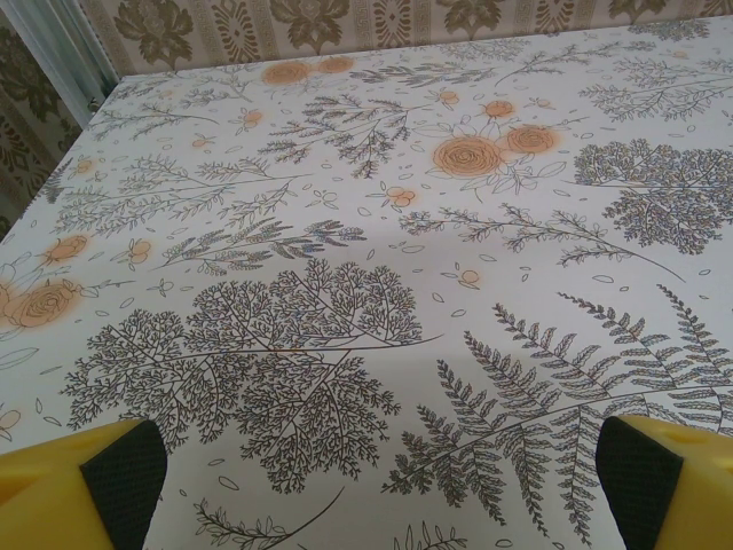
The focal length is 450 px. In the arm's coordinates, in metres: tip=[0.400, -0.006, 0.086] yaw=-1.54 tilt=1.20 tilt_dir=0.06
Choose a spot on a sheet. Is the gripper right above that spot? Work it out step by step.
Sheet: pixel (380, 280)
Going straight down, the gripper lands at: (398, 525)
Offset right in the image ≈ -0.003 m
Offset up in the image ≈ 0.104 m
Image right, in the arm's axes = (cos(yaw), sin(yaw)) = (cos(-1.54), sin(-1.54)) = (0.031, -1.000)
Image up, in the arm's axes = (-sin(yaw), cos(yaw)) = (1.000, 0.031)
Move = offset right × image right + offset up × image up = -0.003 × (0.031, -1.000) + 0.104 × (1.000, 0.031) = (0.104, 0.006) m
Goal = tip + move = (0.400, -0.006) + (0.104, 0.006) = (0.504, 0.000) m
Length of the move = √(0.104² + 0.006²) = 0.104 m
Lined up (within 0.02 m)? 0.104 ≥ 0.02, so no
